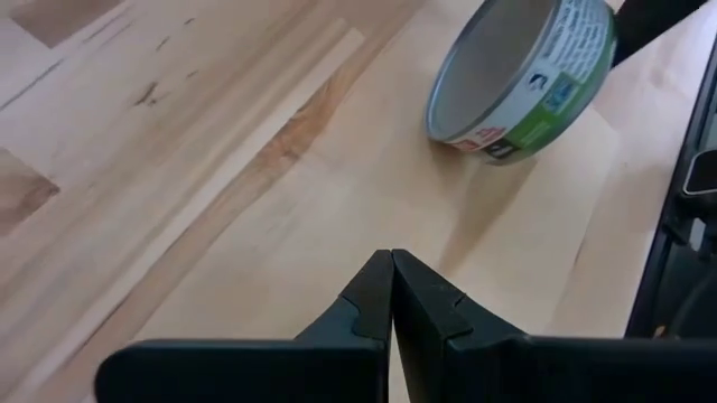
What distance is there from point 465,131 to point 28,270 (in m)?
0.174

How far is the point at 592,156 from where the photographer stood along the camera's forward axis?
0.241m

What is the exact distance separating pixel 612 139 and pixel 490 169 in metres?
0.113

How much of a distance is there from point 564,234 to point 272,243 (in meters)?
0.172

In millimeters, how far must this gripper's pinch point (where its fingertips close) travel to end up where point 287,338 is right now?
71

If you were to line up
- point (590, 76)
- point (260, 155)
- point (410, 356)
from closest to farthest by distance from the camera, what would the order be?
point (410, 356)
point (590, 76)
point (260, 155)

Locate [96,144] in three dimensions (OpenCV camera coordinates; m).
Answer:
(-0.106, -0.024, 0.145)

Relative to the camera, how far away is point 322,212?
0.171 metres

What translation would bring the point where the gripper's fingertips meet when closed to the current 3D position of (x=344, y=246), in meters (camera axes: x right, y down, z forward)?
(-0.018, 0.001, 0.061)

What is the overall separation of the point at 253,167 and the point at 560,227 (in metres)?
0.181

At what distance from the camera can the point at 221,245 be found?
153 mm

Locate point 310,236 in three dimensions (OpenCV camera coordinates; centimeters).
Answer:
(-2.3, 1.5, 16.6)

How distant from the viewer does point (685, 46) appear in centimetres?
31.1

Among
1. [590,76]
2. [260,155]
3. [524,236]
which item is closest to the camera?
[590,76]

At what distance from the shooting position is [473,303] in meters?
0.069

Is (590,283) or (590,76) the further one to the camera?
(590,283)

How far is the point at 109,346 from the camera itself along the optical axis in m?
0.132

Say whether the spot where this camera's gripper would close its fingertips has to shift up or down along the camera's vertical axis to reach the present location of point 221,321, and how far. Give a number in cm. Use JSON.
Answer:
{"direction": "down", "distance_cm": 2.8}

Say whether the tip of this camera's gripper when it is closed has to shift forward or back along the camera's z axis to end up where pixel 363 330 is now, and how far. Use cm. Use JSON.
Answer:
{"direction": "back", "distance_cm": 4.9}

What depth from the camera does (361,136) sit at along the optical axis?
186mm

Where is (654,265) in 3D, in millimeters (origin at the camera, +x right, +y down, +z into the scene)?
(194, 40, 237)

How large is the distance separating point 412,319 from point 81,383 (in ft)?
0.417

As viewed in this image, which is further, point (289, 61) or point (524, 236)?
point (524, 236)

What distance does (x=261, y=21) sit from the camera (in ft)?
0.593

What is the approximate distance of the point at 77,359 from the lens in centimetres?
12.8

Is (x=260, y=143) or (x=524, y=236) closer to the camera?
(x=260, y=143)

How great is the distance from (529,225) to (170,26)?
0.213 m
